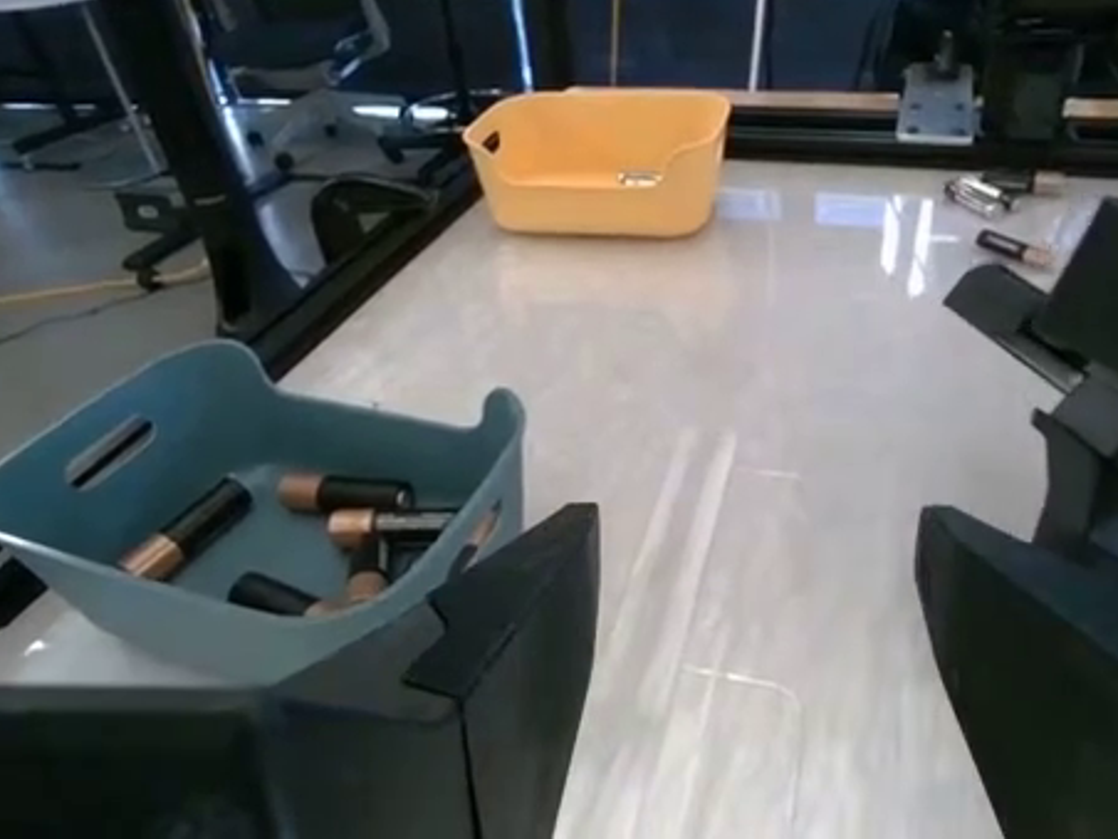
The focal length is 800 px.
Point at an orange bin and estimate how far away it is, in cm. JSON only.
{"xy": [597, 159], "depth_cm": 53.3}
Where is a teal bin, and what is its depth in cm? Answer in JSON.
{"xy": [196, 421], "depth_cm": 29.8}
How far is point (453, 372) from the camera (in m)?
0.379
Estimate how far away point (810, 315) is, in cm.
40.0
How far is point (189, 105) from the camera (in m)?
1.750
